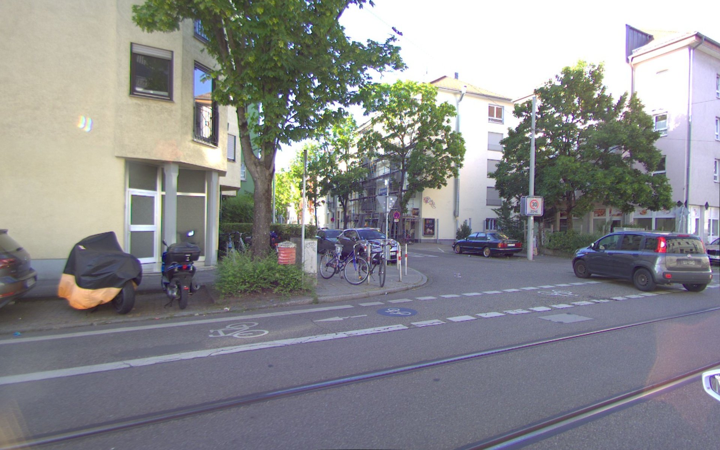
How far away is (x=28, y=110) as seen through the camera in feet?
27.6

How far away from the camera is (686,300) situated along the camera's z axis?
7924 millimetres

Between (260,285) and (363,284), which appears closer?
(260,285)

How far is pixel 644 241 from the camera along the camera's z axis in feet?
31.6

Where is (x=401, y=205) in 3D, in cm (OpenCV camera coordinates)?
(344, -194, 3334)

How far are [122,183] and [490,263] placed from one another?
13108 mm

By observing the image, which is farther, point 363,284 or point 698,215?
point 698,215

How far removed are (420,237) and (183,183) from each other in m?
25.9

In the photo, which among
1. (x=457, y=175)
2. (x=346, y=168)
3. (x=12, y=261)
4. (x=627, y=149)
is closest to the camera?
(x=12, y=261)

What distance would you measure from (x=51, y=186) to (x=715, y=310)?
563 inches

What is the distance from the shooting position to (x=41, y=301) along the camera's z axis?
274 inches

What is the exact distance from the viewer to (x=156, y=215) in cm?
1180

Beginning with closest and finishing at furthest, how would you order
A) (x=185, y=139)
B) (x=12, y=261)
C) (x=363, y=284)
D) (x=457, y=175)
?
(x=12, y=261) → (x=363, y=284) → (x=185, y=139) → (x=457, y=175)

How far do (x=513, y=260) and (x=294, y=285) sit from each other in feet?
39.3

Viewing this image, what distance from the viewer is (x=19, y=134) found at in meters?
8.34

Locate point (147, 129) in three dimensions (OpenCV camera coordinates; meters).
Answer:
(-5.44, -2.40, 9.34)

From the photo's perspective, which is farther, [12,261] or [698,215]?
[698,215]

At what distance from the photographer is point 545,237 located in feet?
70.5

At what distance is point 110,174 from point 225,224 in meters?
5.22

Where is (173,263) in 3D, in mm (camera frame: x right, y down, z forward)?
(-3282, 591, 6408)

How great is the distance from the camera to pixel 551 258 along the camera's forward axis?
18280 millimetres

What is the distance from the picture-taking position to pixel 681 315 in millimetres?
6545

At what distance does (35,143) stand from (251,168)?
204 inches
